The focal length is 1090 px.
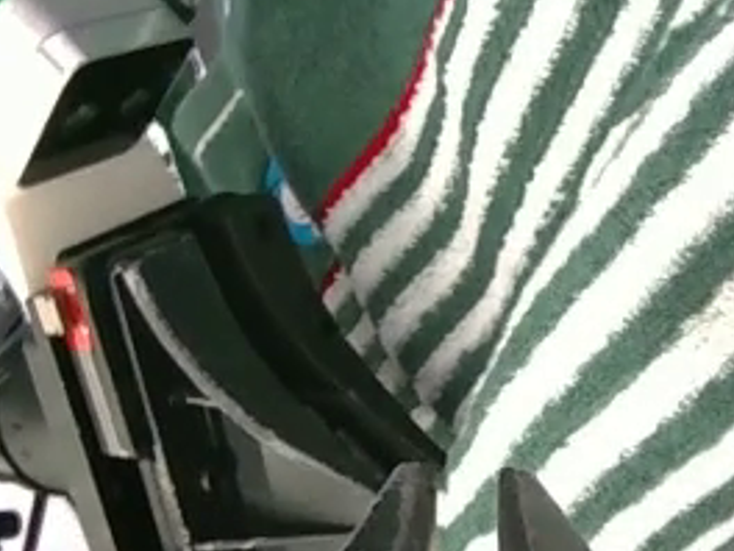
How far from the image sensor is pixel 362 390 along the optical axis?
0.278 meters

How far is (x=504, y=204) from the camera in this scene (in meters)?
0.264

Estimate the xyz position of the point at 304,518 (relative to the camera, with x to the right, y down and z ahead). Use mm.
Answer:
(-14, 58, 257)

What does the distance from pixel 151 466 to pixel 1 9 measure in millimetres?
106

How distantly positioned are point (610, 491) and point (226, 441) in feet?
0.331

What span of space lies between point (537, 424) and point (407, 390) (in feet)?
0.342

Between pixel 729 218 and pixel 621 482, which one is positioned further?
pixel 621 482

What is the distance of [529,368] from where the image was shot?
199mm

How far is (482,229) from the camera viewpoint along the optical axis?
273mm

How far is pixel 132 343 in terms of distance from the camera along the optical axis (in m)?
0.254

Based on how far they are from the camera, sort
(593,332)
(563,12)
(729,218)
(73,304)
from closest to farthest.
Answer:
(729,218) → (593,332) → (563,12) → (73,304)

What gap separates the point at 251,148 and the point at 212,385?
4.04 inches

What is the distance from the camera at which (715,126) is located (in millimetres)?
156

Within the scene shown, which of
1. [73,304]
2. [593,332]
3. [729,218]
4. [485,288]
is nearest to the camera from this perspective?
[729,218]

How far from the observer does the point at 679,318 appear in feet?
0.573

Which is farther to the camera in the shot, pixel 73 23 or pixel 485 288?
pixel 485 288

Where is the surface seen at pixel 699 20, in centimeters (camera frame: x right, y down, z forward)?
(6.4, -4.9, 20.8)

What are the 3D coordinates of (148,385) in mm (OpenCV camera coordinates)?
(-50, 25, 255)

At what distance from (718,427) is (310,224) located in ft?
0.533

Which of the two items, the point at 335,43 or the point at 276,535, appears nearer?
the point at 276,535

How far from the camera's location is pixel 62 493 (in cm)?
28.6

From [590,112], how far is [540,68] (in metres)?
0.015

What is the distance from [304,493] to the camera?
0.255 m
